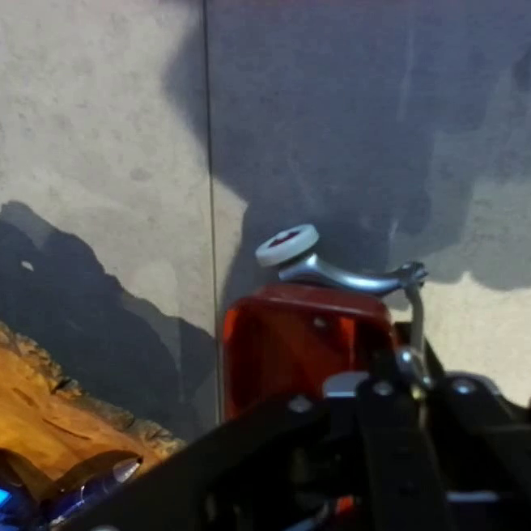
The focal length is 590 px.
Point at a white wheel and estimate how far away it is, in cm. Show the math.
Pixel: (290, 244)
Opposite edges: (257, 260), (316, 230)
Apparent size = sqrt((316 - 257)^2 + (260 - 230)^2) = 66 px
Actual size ≈ 1.9 cm
Distance from the camera = focal length * actual size / apparent size = 590 * 1.9 / 66 = 17.0 cm
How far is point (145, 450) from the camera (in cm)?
20.5
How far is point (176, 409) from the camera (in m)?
0.254
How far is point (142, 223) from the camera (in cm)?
21.6
